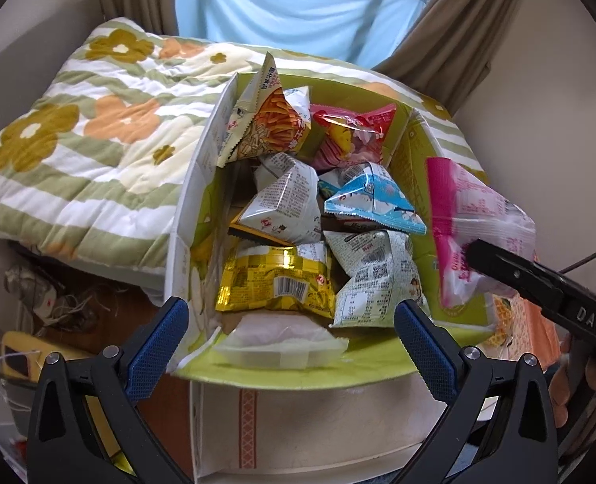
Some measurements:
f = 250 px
Which one's further back, the spot at pixel (230,245) or the spot at pixel (154,420)?
Answer:
the spot at pixel (154,420)
Measure the spot at pixel (94,198) to the gold packet located at (277,282), straight line. No need to be exact.
Answer:
19 inches
Looking at this photo, what's the depth of the spot at pixel (409,90)? No need to be exact.
Answer:
40 inches
Which object lies further away from the lens, the spot at pixel (316,315) or the spot at pixel (94,198)?
Answer:
the spot at pixel (94,198)
Which is closer to the camera if you compare the gold packet located at (277,282) and the spot at pixel (180,384)?
Answer:
the gold packet located at (277,282)
Tell me how far into the scene the spot at pixel (231,140) sits, measured from the camera. No need to be exact.
Answer:
8 inches
